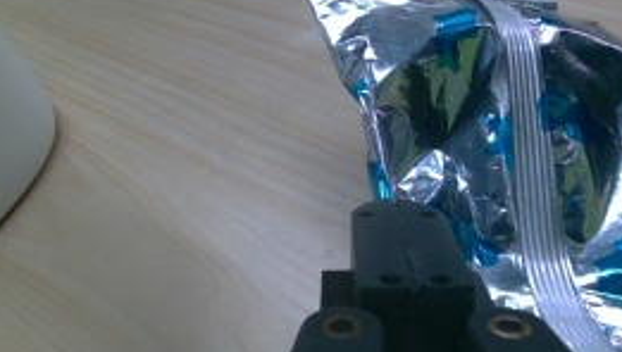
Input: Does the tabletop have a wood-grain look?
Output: Yes, pale wood grain
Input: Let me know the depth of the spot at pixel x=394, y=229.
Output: Measured from the camera, the spot at pixel x=394, y=229 is 9.3 centimetres away.
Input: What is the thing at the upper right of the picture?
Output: A shiny foil bag
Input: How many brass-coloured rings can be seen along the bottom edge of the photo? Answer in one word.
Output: Two
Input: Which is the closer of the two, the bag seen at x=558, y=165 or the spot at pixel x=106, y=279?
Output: Depth-wise, of the bag seen at x=558, y=165 and the spot at pixel x=106, y=279, the nearer is the bag seen at x=558, y=165.
